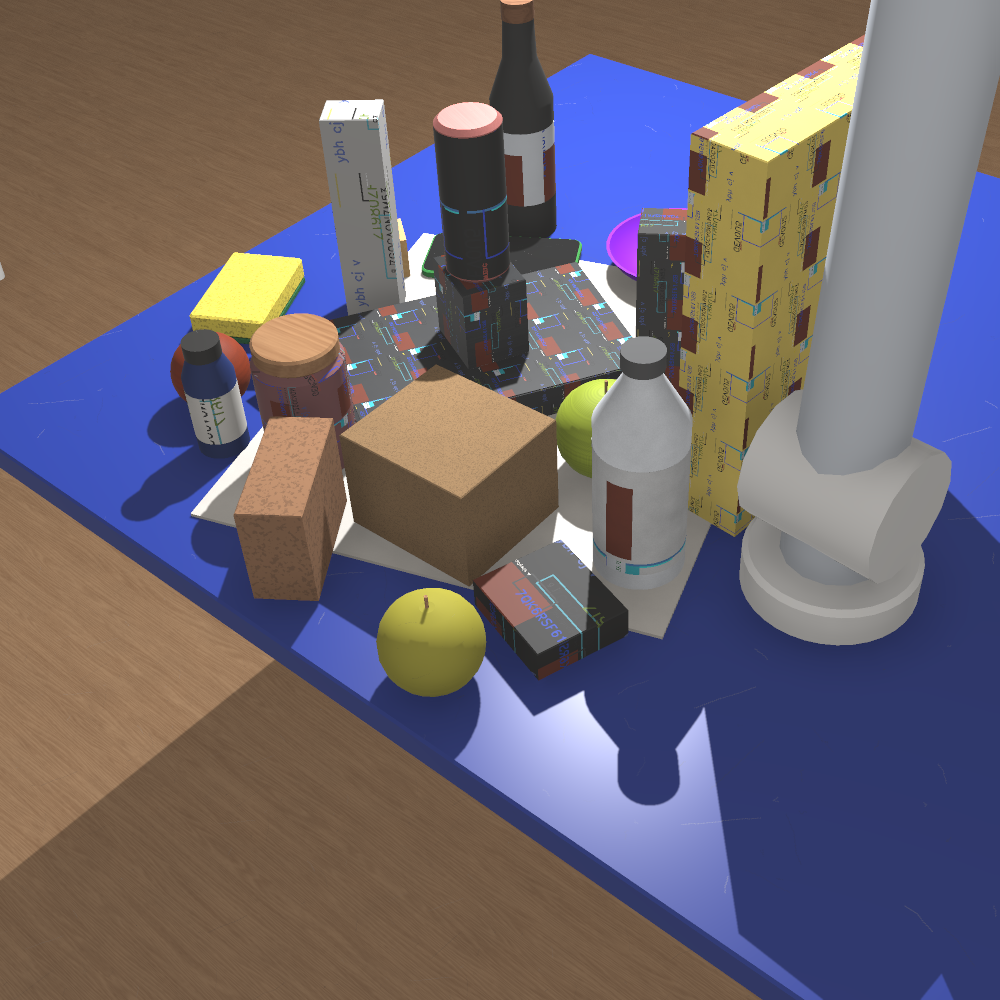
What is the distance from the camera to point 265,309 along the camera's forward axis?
1.222 meters

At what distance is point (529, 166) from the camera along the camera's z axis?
127.9cm

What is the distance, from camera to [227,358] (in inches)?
42.23

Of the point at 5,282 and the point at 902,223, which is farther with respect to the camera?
the point at 5,282

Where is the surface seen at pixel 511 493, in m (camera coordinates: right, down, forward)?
(0.008, -0.005, 0.975)

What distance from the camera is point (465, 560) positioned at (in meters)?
0.965

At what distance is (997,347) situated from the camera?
116.8 cm

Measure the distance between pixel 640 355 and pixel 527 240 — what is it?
0.480 meters

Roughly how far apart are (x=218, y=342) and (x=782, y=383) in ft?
1.413

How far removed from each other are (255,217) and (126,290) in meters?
0.345

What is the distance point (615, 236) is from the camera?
4.209 feet

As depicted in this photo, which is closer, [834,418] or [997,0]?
[997,0]

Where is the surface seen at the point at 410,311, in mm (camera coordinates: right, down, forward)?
(-79, -167, 1198)

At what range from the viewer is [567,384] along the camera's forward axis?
3.645ft

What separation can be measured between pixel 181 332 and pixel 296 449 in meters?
0.330

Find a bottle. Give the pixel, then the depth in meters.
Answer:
(213, 396), 1.064 meters

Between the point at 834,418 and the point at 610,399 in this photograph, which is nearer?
the point at 834,418

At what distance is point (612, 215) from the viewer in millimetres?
1363
